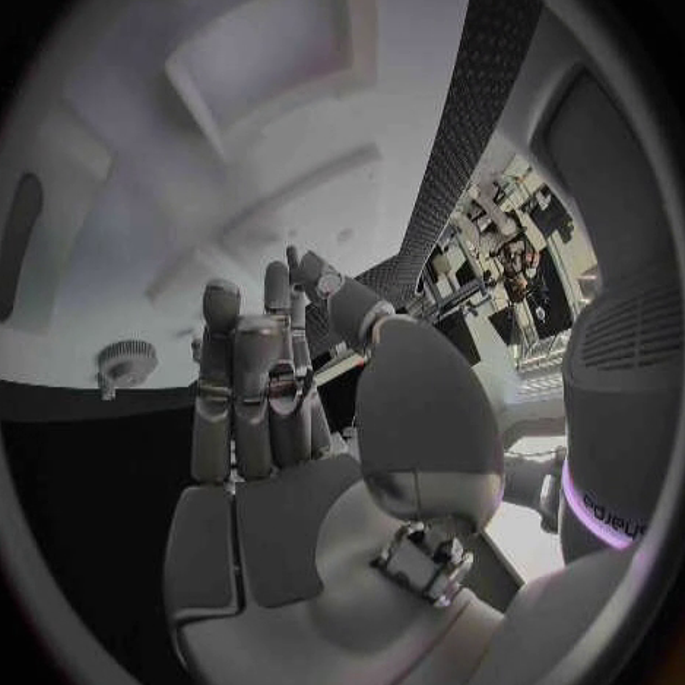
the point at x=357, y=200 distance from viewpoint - 5.4 inches.
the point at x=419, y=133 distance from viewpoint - 4.1 inches.
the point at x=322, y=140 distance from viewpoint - 3.3 inches.
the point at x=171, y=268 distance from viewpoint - 3.7 inches.
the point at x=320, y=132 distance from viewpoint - 3.1 inches.
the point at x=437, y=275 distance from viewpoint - 46.4 inches.
